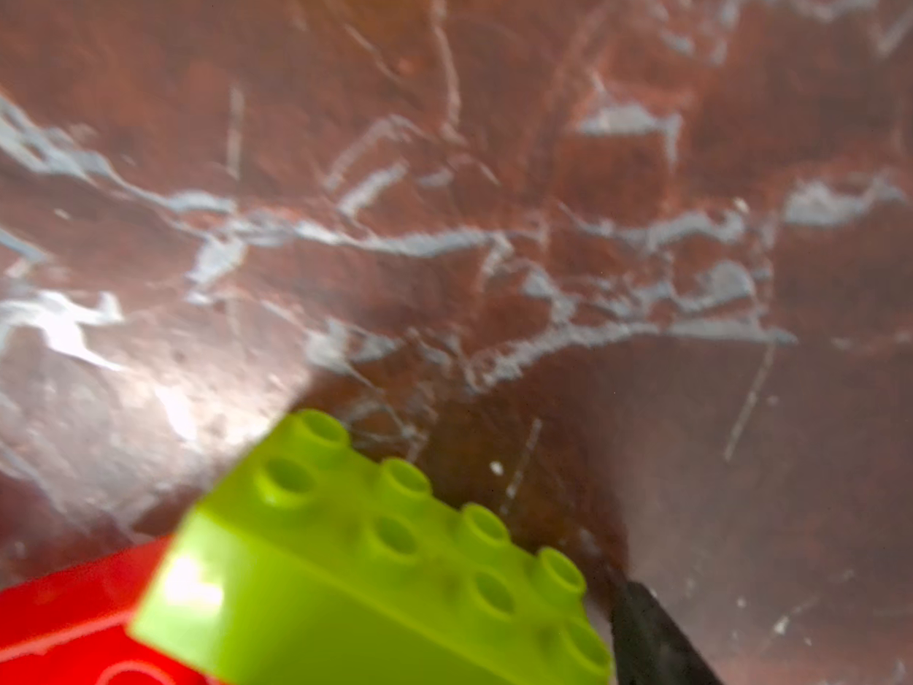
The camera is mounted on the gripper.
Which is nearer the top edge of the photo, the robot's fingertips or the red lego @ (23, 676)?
the robot's fingertips
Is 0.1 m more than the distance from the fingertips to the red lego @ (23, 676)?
yes
